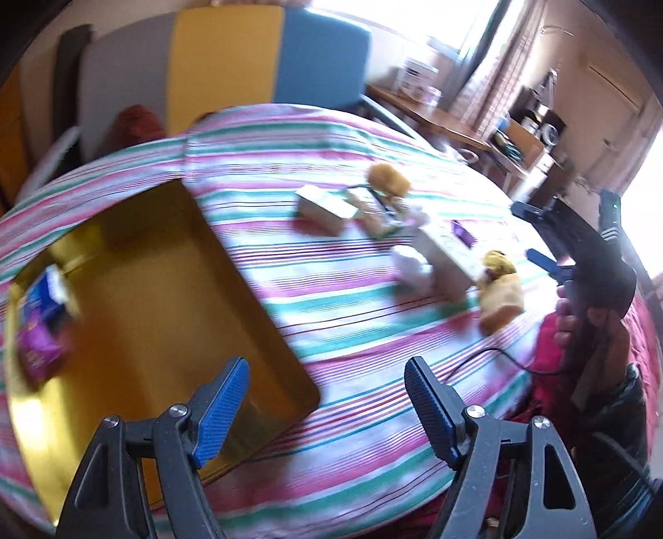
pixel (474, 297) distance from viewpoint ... 33.0 cm.
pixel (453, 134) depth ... 87.9 cm.
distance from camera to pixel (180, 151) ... 34.6 cm.
